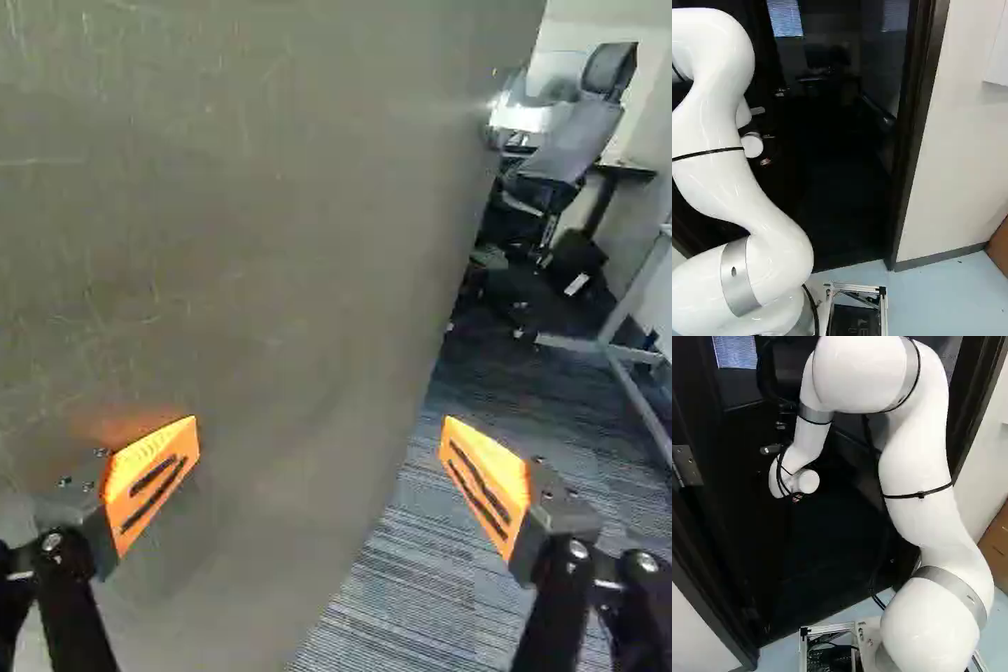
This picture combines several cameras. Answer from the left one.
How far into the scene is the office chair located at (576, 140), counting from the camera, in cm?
155.4 cm.
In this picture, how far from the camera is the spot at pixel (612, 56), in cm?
141.6 cm.
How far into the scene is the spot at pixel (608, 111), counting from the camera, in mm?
1447 mm.
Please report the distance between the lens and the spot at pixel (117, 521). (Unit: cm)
11.7 cm.
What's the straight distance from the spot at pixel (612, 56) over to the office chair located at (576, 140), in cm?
30.8 cm.
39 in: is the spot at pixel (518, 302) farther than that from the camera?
Yes.
